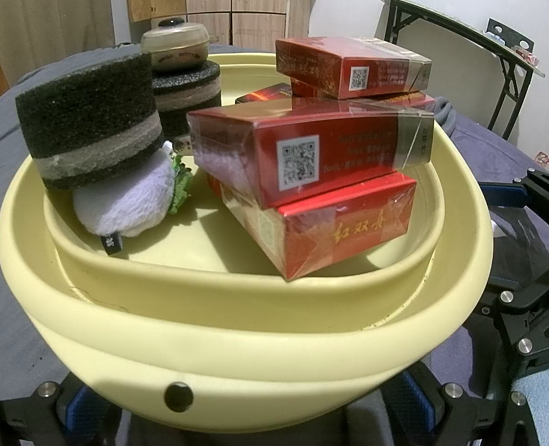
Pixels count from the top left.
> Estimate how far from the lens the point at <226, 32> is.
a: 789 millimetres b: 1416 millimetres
b
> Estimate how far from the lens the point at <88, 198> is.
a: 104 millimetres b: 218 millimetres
a
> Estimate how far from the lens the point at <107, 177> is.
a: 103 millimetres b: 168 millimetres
a
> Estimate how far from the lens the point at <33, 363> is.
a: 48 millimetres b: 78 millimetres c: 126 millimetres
b
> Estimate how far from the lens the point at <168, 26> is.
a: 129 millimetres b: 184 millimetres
a
